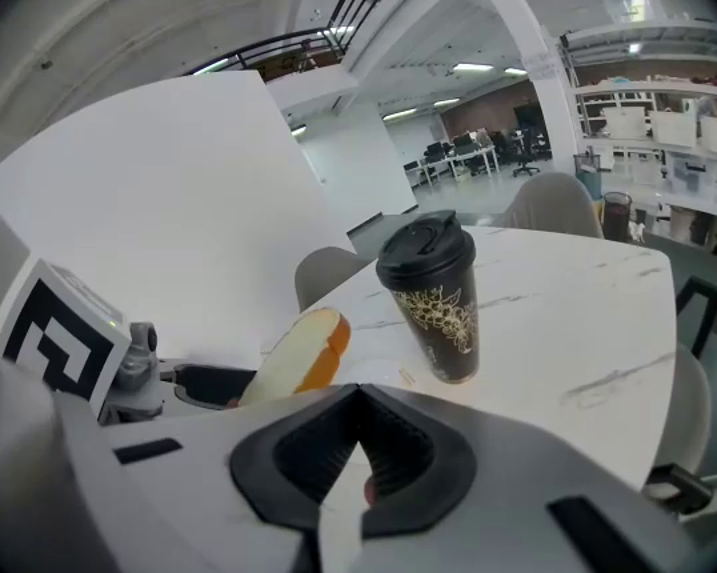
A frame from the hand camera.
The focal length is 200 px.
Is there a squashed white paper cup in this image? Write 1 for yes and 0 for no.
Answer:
0
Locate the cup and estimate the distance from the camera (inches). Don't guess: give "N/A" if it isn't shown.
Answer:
(432, 300), 6.0 inches
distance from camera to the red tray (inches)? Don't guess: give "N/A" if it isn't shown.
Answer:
N/A
